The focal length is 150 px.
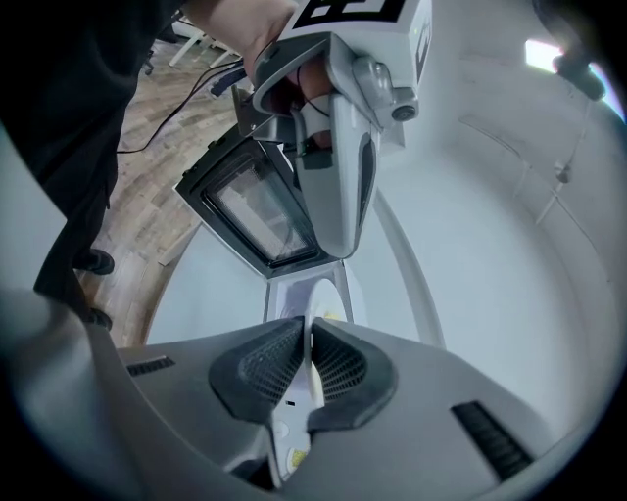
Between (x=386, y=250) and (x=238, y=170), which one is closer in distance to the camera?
(x=238, y=170)

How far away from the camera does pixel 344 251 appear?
0.106m

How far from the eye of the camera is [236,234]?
33.6 cm

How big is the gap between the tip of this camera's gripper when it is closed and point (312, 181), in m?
0.095

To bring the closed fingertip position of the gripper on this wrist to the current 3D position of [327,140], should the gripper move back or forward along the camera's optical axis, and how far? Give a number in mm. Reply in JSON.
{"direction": "back", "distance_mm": 37}

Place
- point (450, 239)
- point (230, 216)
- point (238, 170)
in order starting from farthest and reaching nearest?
point (450, 239) → point (230, 216) → point (238, 170)

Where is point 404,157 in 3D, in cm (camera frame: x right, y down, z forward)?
(139.7, -136.6, 182.2)

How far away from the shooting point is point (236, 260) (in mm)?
379

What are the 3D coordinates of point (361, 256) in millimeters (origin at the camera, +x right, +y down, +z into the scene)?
(546, 108, 1592)

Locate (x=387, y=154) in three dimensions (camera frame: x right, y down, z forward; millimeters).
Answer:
(1114, -1373, 1830)

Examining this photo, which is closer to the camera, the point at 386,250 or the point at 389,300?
the point at 389,300

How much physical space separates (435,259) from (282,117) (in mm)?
1489

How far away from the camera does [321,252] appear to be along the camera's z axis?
35.9 centimetres

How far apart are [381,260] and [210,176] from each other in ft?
5.099

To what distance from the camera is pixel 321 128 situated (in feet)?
0.221

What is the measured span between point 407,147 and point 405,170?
16.47 inches

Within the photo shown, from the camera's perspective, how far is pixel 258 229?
13.26 inches

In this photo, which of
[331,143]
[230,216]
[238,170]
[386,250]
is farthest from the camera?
[386,250]

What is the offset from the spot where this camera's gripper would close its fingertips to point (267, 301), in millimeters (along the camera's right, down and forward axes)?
(-126, 113, 318)

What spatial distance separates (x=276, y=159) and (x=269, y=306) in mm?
376

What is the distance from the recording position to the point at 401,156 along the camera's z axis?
1.817 meters

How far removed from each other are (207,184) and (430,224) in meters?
1.713

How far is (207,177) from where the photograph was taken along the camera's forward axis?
22.8cm

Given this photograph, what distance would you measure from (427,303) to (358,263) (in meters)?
0.784

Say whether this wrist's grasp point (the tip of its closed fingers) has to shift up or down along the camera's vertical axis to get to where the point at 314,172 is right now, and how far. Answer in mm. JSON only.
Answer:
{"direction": "up", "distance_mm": 96}

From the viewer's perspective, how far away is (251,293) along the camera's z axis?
39.1 cm

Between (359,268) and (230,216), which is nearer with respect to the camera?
(230,216)
